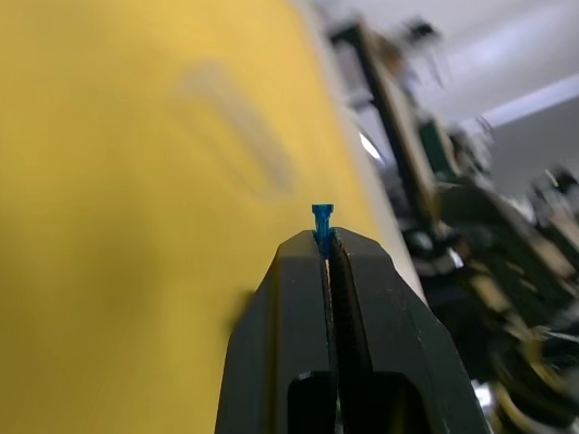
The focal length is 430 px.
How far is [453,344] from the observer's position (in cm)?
6.4

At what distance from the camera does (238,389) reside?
0.193 feet

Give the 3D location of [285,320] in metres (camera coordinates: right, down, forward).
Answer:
(-0.001, 0.015, 0.063)

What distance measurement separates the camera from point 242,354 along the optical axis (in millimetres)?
62

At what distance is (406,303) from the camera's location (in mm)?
68

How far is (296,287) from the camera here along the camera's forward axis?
69 millimetres

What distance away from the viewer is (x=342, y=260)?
0.080m

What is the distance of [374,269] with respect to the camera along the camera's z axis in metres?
0.074

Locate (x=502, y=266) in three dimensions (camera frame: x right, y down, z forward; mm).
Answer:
(102, 24, 207)

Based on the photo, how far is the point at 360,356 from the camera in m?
0.061

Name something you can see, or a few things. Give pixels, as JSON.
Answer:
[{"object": "clear cover", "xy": [237, 130]}]
